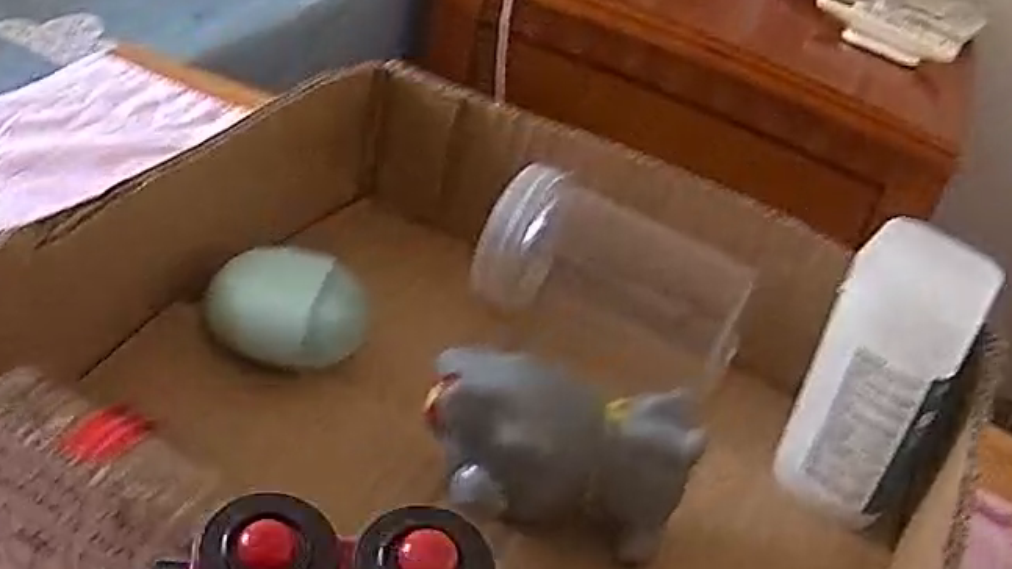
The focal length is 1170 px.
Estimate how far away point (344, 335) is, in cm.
36.2
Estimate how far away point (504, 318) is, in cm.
41.6
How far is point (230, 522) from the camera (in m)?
0.14
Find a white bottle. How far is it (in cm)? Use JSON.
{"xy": [914, 300], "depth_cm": 31.4}
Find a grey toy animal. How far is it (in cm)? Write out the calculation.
Position in the image: (540, 449)
Opposite edges: (538, 524), (577, 379)
Apparent size = sqrt((577 - 538)^2 + (524 - 379)^2) = 150 px
Real size ≈ 4.0 cm
Distance = focal length * real size / apparent size = 1170 * 4.0 / 150 = 31.2 cm
